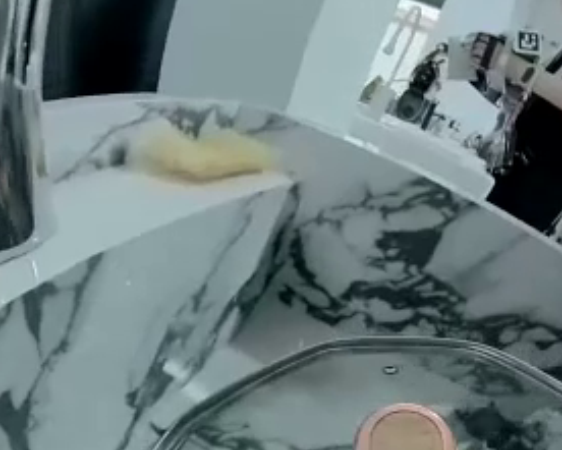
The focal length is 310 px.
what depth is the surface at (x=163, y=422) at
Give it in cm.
18.5
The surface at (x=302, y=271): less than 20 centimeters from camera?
No.
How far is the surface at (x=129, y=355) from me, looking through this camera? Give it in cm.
15.7
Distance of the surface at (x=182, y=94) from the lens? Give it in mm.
499
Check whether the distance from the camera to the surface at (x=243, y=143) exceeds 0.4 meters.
No.
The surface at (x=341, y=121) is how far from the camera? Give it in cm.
53.8
